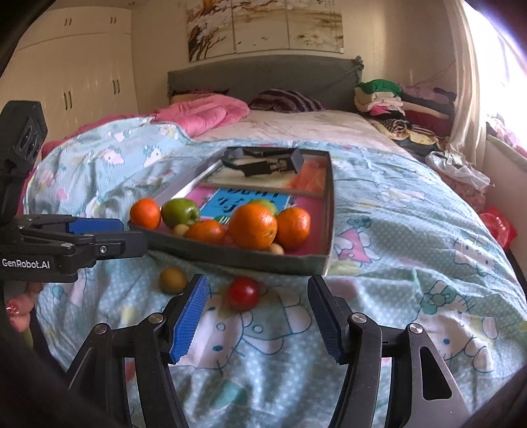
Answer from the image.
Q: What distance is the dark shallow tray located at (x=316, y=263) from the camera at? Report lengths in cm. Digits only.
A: 15.3
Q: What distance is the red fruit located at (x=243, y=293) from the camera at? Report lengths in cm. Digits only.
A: 15.8
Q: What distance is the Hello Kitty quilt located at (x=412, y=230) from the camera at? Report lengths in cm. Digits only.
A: 19.8
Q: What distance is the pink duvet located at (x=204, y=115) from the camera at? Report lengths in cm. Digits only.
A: 82.6
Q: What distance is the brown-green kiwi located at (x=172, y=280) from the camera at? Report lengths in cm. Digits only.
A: 16.7
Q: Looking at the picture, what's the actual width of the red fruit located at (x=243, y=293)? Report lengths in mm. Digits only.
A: 28
